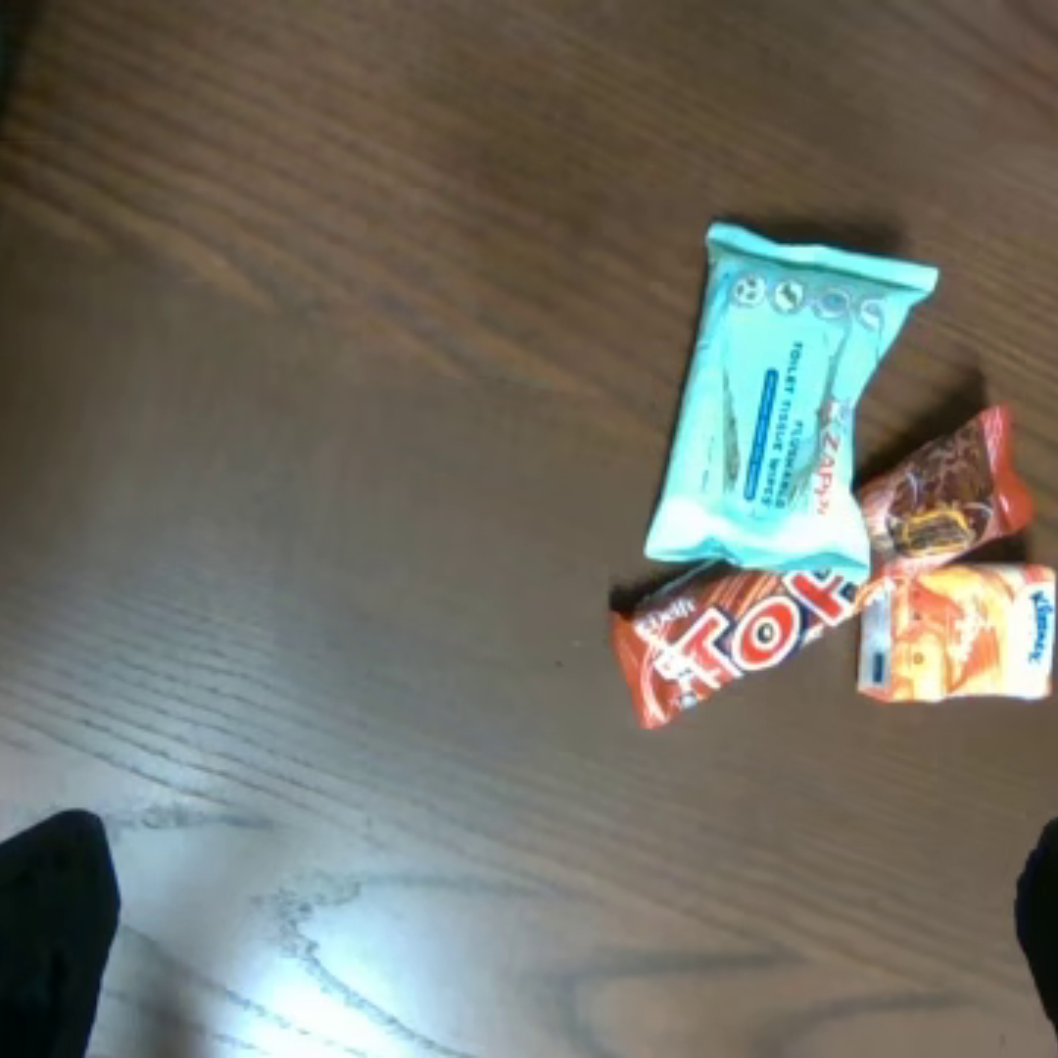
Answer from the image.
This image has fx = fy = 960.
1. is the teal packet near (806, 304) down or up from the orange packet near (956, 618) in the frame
Up.
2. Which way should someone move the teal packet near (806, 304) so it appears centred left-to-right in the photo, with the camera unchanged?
Left.
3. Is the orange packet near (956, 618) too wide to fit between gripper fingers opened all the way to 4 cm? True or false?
True.
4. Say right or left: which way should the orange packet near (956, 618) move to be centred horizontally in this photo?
Left.
